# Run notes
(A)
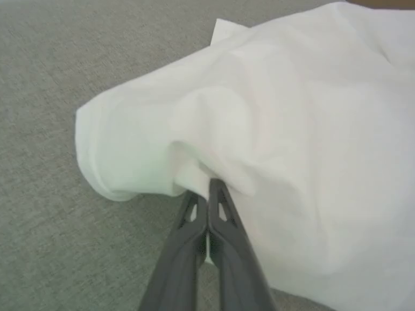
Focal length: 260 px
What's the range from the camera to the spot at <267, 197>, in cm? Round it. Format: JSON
{"value_cm": 11}

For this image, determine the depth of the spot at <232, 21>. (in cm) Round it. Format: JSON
{"value_cm": 27}

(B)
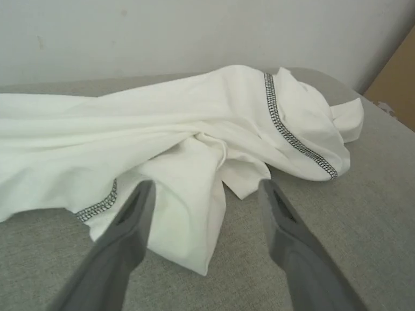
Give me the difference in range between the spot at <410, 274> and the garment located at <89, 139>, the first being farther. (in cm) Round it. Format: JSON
{"value_cm": 4}

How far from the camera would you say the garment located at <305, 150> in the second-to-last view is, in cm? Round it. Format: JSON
{"value_cm": 11}

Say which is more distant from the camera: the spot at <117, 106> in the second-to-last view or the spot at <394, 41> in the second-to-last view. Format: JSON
{"value": "spot at <394, 41> in the second-to-last view"}

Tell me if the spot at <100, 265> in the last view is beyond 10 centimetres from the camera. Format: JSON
{"value": false}

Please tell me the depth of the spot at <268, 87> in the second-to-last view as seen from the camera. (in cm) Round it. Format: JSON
{"value_cm": 13}

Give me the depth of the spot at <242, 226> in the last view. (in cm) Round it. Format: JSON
{"value_cm": 21}

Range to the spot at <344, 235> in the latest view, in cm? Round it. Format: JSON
{"value_cm": 23}

